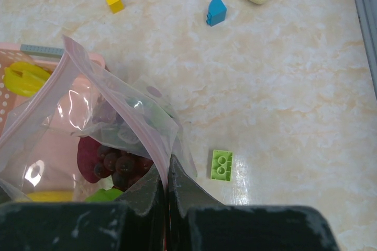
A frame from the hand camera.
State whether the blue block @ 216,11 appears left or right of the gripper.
Right
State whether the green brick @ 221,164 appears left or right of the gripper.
Right
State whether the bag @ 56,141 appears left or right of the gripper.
Left
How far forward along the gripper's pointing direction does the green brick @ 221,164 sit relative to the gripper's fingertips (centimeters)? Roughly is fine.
11 cm
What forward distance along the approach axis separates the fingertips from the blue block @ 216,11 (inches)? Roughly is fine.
13 in
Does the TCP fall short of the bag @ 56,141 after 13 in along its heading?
No
